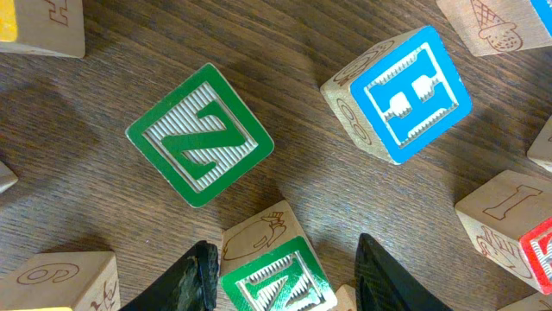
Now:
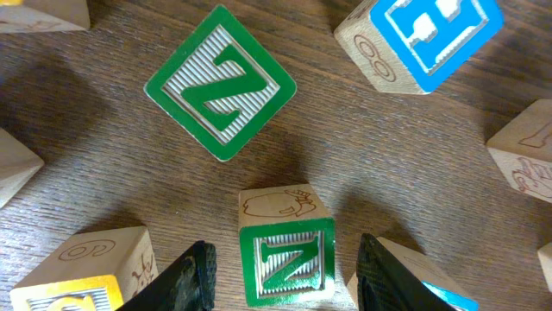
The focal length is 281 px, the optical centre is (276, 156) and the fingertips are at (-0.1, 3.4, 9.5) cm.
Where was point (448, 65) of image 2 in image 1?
[419, 140]
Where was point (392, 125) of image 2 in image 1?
[367, 180]
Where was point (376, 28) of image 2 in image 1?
[355, 100]
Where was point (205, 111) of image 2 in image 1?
[183, 160]
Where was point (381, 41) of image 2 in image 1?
[359, 111]
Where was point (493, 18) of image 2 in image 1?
[463, 103]
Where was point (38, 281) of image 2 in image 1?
out of view
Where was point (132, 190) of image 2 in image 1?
[105, 215]
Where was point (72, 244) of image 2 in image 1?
[34, 266]
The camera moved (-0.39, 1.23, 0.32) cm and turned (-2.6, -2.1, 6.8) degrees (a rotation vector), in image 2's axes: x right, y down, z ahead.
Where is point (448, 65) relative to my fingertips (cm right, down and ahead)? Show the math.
Same point in image 1: (419, 140)
Lens distortion: small
Corrected for the turn = (419, 140) rotated by (2.6, 2.1, -6.8) degrees = (429, 109)
Parallax in y = 109 − 65 = 44 px
Pixels from centre = 109 − 156 = -47 px
Depth = (focal length × move down − pixels from centre × move ahead) ÷ parallax = (281 × 1.23 − (-47) × 0.32) ÷ 44 = (345.63 − (-15.04)) ÷ 44 = 360.67 ÷ 44 = 8.2 cm
Right of the camera = (x − centre x) × depth ÷ focal length = (448 − 276) × 8.2 ÷ 281 = 5.0 cm
Down from the camera = (y − centre y) × depth ÷ focal length = (65 − 156) × 8.2 ÷ 281 = -2.7 cm
Offset = (right, down, depth) − fingertips = (5.0, -2.7, 8.2) − (-0.1, 3.4, 9.5) = (5.1, -6.1, -1.3) cm
Between the fingers? no
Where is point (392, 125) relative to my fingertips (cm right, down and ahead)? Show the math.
Same point in image 1: (367, 180)
Lens distortion: small
Corrected for the turn = (367, 180) rotated by (2.6, 2.1, -6.8) degrees = (380, 156)
Parallax in y = 156 − 125 = 31 px
Pixels from centre = 156 − 156 = 0 px
Depth = (focal length × move down − pixels from centre × move ahead) ÷ parallax = (281 × 1.23 − 0 × 0.32) ÷ 31 = (345.63 − 0) ÷ 31 = 345.63 ÷ 31 = 11.1 cm
Right of the camera = (x − centre x) × depth ÷ focal length = (392 − 276) × 11.1 ÷ 281 = 4.6 cm
Down from the camera = (y − centre y) × depth ÷ focal length = (125 − 156) × 11.1 ÷ 281 = -1.2 cm
Offset = (right, down, depth) − fingertips = (4.6, -1.2, 11.1) − (-0.1, 3.4, 9.5) = (4.7, -4.6, 1.6) cm
Between the fingers? no
